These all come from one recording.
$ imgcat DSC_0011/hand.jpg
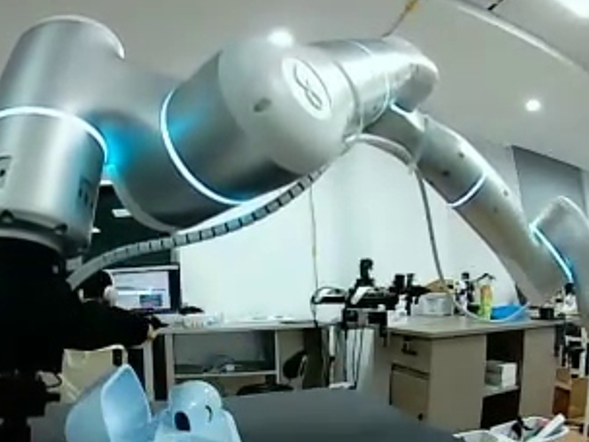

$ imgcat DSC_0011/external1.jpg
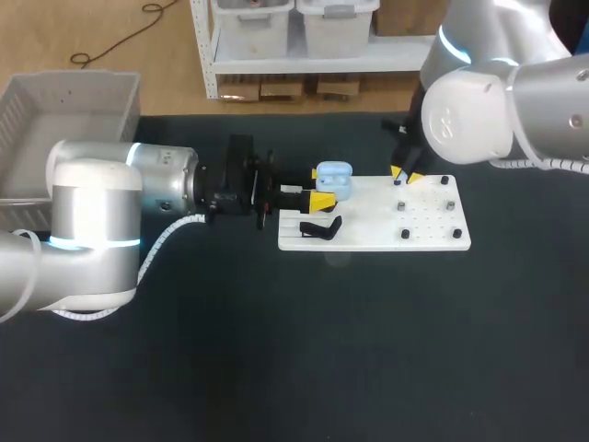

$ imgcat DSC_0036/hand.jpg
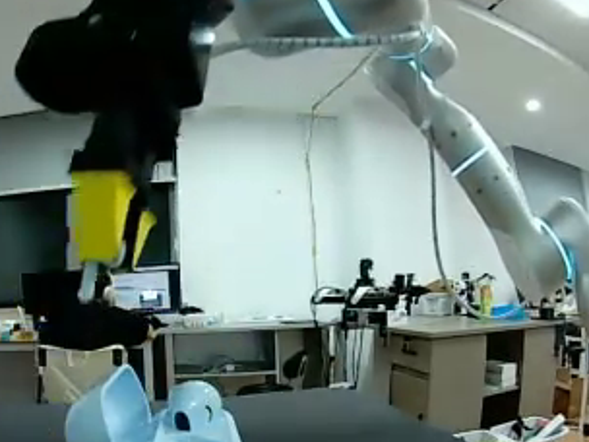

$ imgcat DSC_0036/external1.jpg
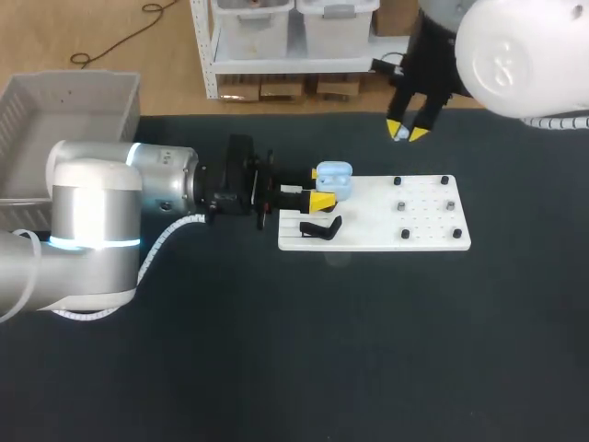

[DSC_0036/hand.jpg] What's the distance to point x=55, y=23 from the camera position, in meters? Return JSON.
{"answer_m": 0.19}

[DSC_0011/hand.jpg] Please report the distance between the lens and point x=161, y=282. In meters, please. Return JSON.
{"answer_m": 2.47}

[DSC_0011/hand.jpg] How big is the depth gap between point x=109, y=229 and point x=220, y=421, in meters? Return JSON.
{"answer_m": 2.77}

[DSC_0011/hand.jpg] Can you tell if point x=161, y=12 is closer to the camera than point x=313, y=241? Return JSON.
{"answer": true}

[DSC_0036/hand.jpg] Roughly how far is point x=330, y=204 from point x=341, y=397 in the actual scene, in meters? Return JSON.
{"answer_m": 2.63}

